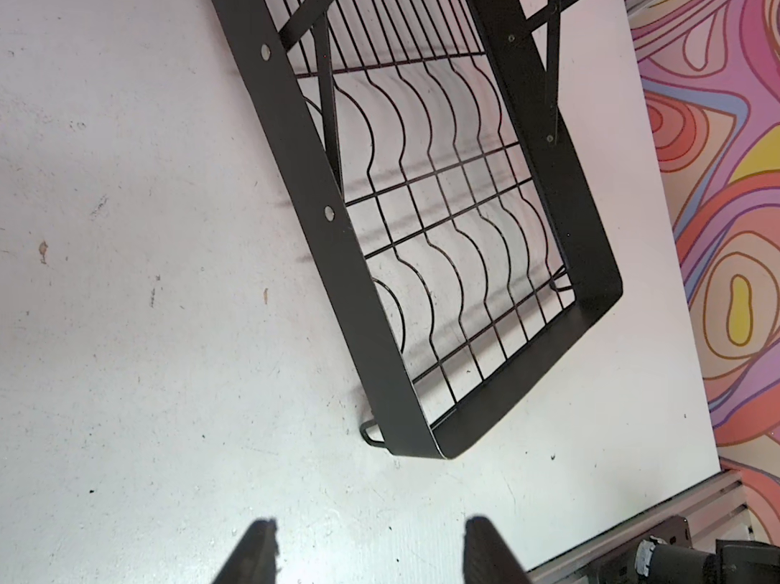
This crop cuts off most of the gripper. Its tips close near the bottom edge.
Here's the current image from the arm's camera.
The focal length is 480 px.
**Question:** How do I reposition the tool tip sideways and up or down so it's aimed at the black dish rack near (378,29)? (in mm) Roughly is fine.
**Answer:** right by 12; up by 78

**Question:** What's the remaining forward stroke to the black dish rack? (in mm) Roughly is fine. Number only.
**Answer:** 396

